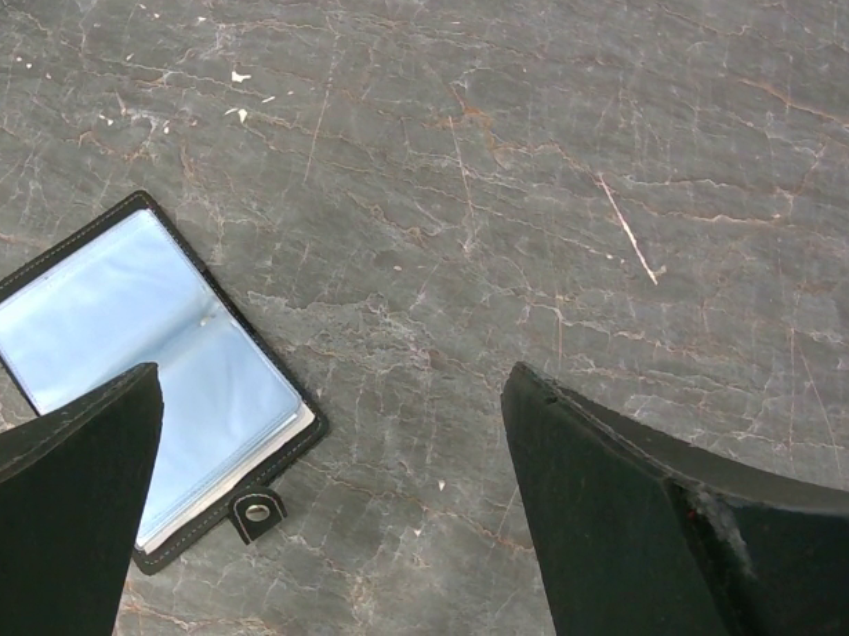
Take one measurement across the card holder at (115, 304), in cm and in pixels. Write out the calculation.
Real size ~ 17.2 cm
Edge pixels: (63, 242), (259, 532)
Size in pixels = sqrt((259 - 63)**2 + (532 - 242)**2) = 350 px
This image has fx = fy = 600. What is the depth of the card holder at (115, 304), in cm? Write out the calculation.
Distance from the camera = focal length * real size / size in pixels = 600 * 17.2 / 350 = 29.5 cm
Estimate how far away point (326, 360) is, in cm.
29.4
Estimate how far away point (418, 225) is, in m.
0.317
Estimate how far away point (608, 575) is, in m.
0.091
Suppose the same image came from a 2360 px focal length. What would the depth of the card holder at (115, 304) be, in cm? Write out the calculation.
Distance from the camera = focal length * real size / size in pixels = 2360 * 17.2 / 350 = 116.0 cm
